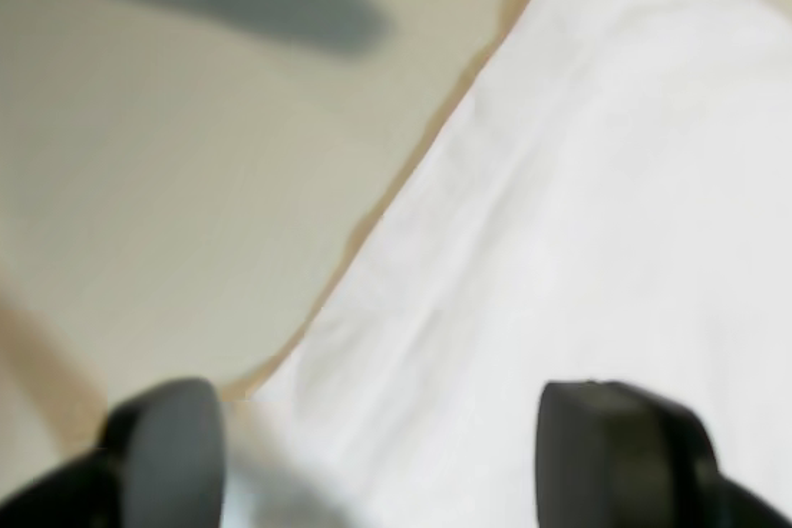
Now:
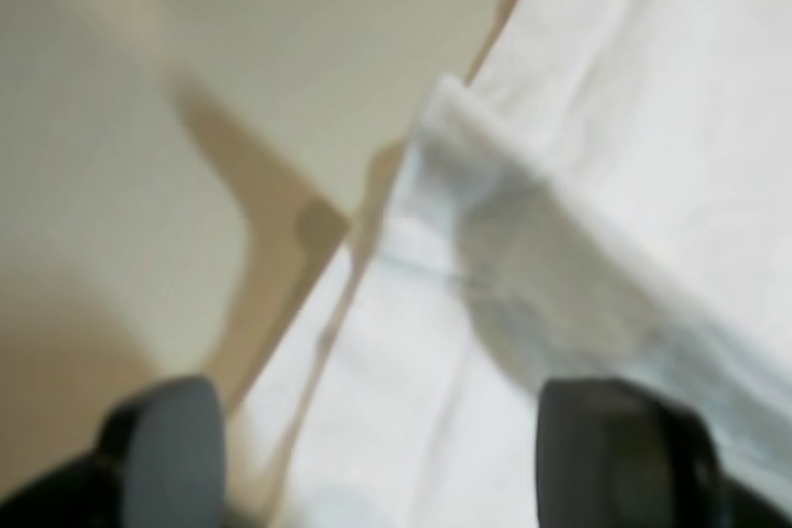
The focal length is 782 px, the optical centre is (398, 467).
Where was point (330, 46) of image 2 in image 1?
[171, 270]
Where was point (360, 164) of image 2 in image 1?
hidden
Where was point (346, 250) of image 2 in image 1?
hidden
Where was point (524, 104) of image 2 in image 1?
[362, 343]
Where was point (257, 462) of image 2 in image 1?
out of view
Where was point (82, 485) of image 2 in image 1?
on the gripper
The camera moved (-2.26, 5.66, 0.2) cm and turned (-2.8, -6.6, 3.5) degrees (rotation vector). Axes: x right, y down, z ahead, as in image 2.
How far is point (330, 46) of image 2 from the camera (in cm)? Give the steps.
Same point in image 1: (171, 270)
Lens distortion: small
Corrected for the turn = (171, 270) rotated by (2.8, 6.6, -3.5) degrees = (251, 246)
Parallax in y = 246 − 46 = 200 px
Pixels from centre = 246 − 467 = -221 px
Depth = (focal length × move down − pixels from centre × move ahead) / parallax = (782 × 5.66 − (-221) × 0.2) / 200 = (4426.12 − (-44.2)) / 200 = 4470.32 / 200 = 22.4 cm
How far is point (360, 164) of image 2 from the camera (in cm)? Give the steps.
Same point in image 1: hidden, so can't triangulate
Depth by eye ≈ 20.8 cm
